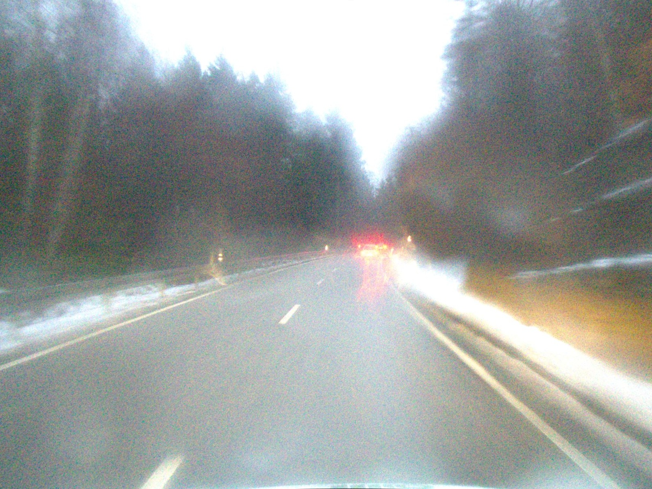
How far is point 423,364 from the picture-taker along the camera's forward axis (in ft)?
28.2

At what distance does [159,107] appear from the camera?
3788cm

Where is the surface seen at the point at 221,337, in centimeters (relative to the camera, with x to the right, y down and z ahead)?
(-175, 148, 1110)

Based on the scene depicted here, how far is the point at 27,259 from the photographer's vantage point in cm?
1721

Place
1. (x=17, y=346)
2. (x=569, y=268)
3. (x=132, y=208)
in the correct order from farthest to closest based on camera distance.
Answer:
1. (x=132, y=208)
2. (x=17, y=346)
3. (x=569, y=268)

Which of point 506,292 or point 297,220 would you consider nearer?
point 506,292

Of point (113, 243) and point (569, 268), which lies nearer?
point (569, 268)

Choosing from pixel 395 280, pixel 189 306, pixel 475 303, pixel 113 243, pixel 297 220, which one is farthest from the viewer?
pixel 297 220

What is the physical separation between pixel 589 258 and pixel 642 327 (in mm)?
2806

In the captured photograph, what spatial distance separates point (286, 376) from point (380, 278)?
18.2 metres

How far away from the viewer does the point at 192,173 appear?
38989 millimetres

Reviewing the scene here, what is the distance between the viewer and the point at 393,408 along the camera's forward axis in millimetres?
6507

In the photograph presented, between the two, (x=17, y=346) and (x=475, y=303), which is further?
(x=475, y=303)

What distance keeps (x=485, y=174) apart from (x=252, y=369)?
82.4 ft

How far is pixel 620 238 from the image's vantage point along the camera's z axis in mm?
8461

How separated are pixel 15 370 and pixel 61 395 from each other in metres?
1.69

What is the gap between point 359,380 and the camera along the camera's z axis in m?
7.65

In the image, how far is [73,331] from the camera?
12100 mm

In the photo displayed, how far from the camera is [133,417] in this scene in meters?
6.08

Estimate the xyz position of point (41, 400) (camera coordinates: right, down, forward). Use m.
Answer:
(-2.88, 1.51, 6.77)

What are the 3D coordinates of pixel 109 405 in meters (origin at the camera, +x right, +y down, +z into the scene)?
(-2.19, 1.55, 6.74)

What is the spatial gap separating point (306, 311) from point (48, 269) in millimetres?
8544

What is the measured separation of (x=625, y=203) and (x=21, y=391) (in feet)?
24.8
